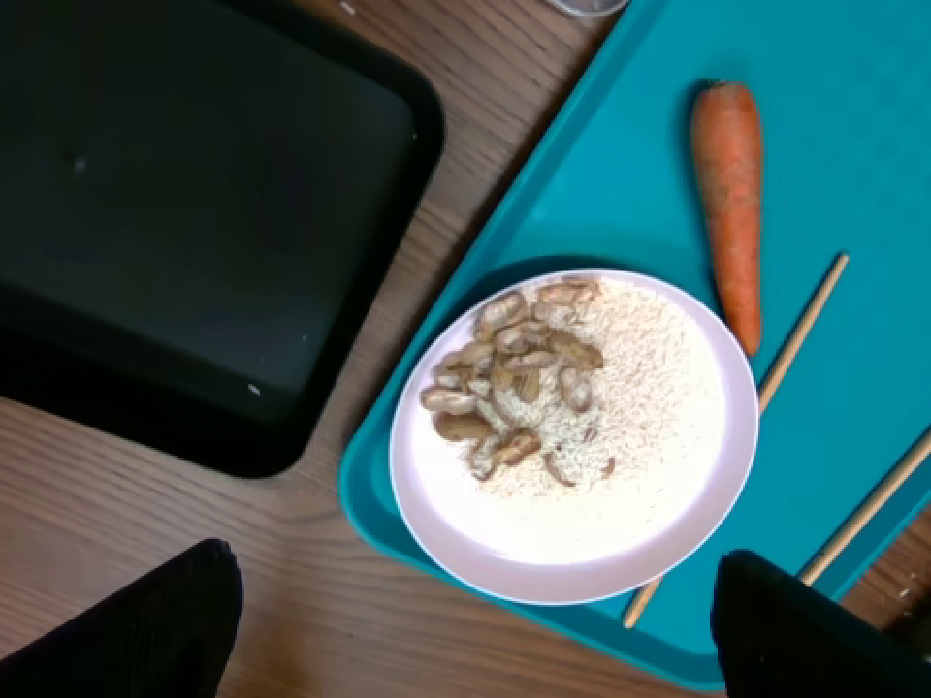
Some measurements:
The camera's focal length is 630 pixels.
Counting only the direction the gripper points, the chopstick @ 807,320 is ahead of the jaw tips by 224 mm.
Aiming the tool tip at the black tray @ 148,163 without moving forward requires 139 mm left and 27 mm up.
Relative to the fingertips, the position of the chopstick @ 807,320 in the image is higher.
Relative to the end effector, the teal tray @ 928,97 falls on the right.
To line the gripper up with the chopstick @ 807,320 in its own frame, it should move 168 mm right and 55 mm down.
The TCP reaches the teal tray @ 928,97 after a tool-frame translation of 210 mm right, 50 mm up and 244 mm forward.
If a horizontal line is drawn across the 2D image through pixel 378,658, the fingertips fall above it.
